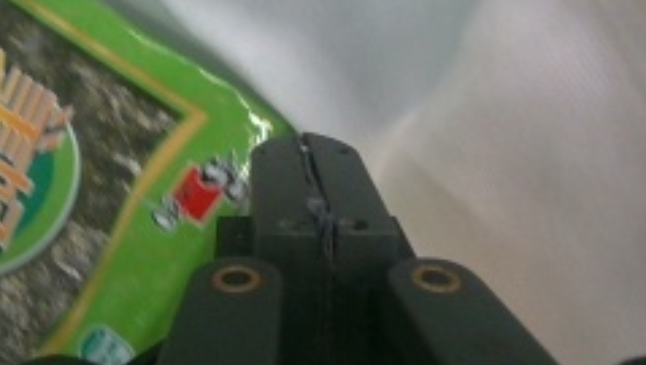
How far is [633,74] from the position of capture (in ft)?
0.637

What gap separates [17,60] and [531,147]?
0.144m

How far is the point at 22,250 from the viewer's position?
0.130 meters

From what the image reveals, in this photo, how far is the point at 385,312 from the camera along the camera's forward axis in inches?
2.94

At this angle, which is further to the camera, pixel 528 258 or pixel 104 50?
pixel 528 258

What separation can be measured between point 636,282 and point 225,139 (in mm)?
126

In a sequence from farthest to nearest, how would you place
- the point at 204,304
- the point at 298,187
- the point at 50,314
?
the point at 50,314
the point at 298,187
the point at 204,304

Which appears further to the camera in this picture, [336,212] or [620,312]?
[620,312]

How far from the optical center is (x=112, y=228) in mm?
134

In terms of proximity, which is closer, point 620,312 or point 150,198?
point 150,198

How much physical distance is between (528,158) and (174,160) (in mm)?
104

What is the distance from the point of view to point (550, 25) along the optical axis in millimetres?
190

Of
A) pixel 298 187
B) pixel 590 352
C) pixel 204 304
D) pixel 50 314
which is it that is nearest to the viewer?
pixel 204 304

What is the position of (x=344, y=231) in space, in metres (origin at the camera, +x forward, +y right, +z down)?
(0.079, 0.003, 0.006)

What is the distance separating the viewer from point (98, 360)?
12.7 centimetres

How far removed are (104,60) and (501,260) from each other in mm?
121

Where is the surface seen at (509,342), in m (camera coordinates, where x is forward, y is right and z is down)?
(0.064, 0.019, 0.016)

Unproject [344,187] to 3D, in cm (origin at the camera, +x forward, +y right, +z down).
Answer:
(9.1, 0.3, 0.1)

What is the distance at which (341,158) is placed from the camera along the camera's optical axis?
0.103 meters

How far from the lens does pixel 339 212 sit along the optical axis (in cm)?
8.4

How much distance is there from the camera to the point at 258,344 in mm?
61

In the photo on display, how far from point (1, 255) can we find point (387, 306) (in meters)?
0.098
